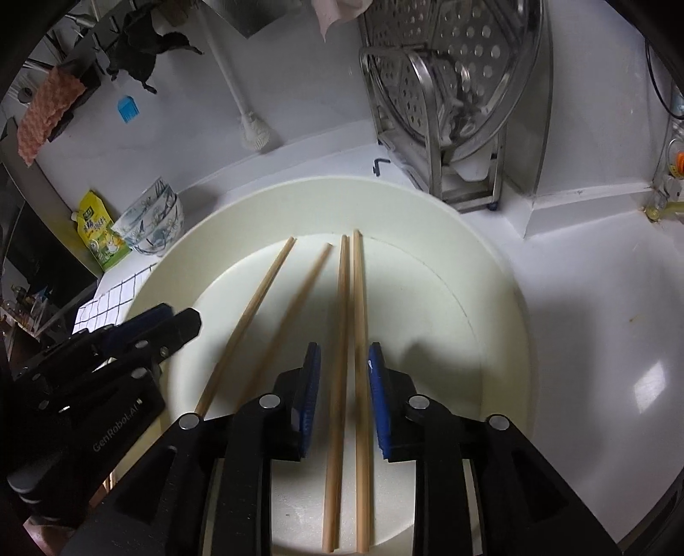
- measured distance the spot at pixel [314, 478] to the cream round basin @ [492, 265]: 16 cm
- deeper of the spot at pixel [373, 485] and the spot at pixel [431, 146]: The spot at pixel [431, 146]
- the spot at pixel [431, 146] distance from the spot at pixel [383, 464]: 23 cm
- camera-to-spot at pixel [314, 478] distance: 13 cm
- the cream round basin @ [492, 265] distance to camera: 12 cm
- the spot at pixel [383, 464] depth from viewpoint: 13 cm
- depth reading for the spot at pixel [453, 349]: 16 cm
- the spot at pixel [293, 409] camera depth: 8 cm
